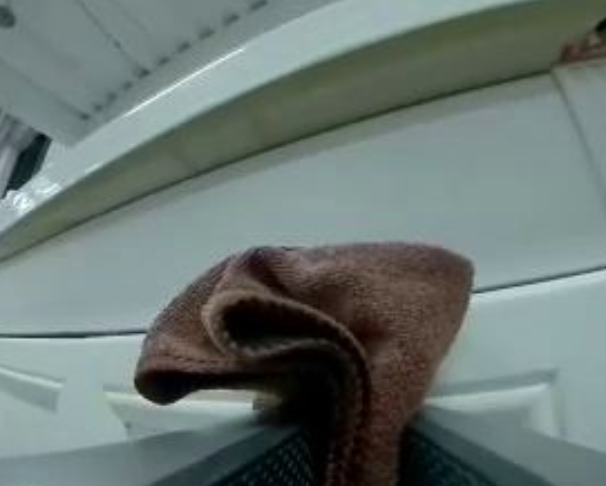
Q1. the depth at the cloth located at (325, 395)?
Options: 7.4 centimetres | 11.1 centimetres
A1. 7.4 centimetres

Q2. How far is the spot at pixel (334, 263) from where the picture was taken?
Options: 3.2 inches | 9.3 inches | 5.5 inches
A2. 3.2 inches

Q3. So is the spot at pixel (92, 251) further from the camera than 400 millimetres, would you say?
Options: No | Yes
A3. No

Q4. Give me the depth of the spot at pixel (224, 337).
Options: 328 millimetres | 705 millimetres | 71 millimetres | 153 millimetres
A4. 71 millimetres

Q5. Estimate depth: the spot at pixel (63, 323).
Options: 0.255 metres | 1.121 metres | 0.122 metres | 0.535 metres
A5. 0.255 metres

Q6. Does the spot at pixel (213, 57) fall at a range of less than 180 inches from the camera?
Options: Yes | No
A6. Yes

